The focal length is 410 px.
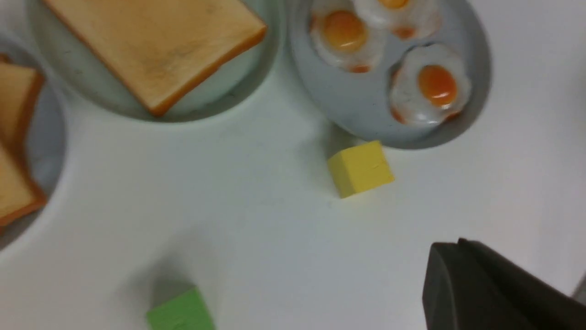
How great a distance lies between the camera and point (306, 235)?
329mm

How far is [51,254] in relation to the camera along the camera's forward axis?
0.287m

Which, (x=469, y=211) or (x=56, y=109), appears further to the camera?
(x=469, y=211)

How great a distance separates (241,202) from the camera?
323mm

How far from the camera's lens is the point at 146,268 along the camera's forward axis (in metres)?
0.298

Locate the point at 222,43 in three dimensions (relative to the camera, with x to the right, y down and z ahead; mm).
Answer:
(-57, -99, 323)

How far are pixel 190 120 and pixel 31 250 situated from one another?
0.459 feet

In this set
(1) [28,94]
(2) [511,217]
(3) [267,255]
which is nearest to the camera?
(1) [28,94]

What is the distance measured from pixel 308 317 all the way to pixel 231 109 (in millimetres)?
169

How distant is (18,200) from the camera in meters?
0.242

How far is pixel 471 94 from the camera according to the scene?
38.6 centimetres

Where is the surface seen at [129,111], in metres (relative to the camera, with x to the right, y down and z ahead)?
(-0.124, -0.044, 0.312)

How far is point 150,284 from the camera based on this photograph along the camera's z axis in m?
0.296

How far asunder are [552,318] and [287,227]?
0.249m

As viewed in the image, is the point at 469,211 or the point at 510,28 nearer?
the point at 469,211

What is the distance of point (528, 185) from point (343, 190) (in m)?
0.184

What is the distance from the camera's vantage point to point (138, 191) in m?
0.308

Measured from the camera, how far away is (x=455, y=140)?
37.9cm

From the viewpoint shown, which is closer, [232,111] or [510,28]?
[232,111]

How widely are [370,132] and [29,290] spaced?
281 millimetres

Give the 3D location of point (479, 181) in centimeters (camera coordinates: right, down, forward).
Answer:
(16.6, 1.0, 37.4)

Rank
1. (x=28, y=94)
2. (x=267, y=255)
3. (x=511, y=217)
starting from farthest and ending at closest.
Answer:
(x=511, y=217)
(x=267, y=255)
(x=28, y=94)

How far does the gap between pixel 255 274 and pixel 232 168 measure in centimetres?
8.4
